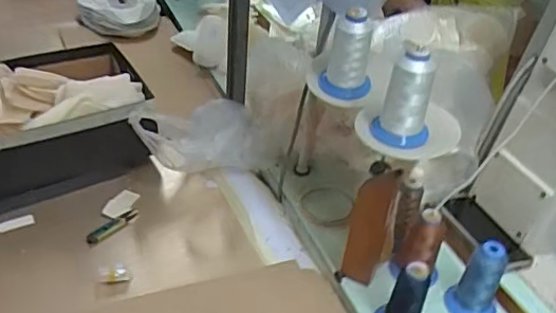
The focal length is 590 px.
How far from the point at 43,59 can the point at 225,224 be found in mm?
477

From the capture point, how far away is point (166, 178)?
1.02 meters

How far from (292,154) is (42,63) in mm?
492

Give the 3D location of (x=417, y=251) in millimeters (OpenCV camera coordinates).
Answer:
(191, 130, 814)

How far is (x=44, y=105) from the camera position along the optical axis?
0.97 meters

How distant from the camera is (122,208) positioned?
94.5 centimetres

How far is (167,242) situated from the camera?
917 mm

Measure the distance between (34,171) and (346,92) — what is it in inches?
20.06

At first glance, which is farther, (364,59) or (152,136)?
(152,136)

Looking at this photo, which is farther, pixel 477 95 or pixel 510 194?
pixel 477 95

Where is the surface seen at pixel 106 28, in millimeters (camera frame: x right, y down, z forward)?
(-418, -311, 1448)

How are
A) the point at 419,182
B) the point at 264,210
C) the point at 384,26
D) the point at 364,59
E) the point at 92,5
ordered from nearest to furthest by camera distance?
the point at 364,59 < the point at 419,182 < the point at 264,210 < the point at 384,26 < the point at 92,5

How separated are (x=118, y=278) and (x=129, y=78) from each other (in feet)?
1.17

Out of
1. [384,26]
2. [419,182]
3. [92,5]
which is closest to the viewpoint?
[419,182]

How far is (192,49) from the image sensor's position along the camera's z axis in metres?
1.34

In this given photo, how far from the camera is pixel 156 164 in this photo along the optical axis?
3.296ft

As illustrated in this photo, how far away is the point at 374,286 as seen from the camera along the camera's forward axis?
83.7 cm

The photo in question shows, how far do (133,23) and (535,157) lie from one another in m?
0.96

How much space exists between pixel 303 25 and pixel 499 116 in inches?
24.00

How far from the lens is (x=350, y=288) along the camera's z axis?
2.764 feet

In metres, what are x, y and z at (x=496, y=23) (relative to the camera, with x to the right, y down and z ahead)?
(0.365, -0.221, 1.024)

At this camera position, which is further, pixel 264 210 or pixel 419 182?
pixel 264 210

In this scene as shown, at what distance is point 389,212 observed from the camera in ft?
2.58
